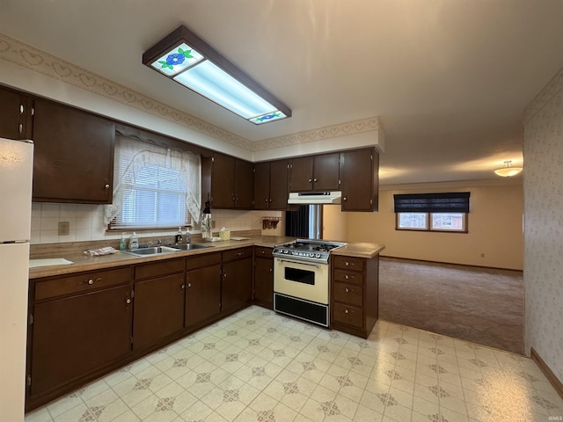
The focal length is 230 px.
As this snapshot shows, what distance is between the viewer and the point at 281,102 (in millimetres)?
2357

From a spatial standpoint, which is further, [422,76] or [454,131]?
[454,131]

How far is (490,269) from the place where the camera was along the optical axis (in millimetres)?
6160

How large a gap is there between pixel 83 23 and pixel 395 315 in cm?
426

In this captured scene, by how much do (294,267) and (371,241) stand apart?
19.6 feet

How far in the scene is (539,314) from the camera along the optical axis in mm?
2062

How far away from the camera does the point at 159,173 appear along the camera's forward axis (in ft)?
9.12

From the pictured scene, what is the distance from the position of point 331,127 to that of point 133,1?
2284 mm

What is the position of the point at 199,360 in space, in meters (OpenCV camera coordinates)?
(-0.73, 1.33, 2.06)

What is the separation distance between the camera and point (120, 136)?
242 centimetres

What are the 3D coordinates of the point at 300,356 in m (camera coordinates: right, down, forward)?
(0.18, 1.35, 2.14)

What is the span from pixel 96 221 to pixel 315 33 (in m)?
2.47

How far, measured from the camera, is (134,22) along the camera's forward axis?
1.42 meters

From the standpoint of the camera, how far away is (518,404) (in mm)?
1623

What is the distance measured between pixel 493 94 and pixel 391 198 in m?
5.75

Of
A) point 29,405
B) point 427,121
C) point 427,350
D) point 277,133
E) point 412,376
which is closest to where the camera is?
point 29,405

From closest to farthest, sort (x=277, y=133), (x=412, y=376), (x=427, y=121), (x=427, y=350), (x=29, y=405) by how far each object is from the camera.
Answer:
(x=29, y=405) < (x=412, y=376) < (x=427, y=350) < (x=427, y=121) < (x=277, y=133)

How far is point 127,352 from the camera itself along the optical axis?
195 centimetres

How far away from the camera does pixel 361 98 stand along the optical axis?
229cm

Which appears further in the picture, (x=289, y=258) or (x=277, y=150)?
(x=277, y=150)

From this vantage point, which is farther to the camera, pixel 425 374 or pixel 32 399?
pixel 425 374

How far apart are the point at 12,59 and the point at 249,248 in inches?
105

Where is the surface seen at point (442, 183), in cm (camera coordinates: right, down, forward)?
(471, -81, 672)
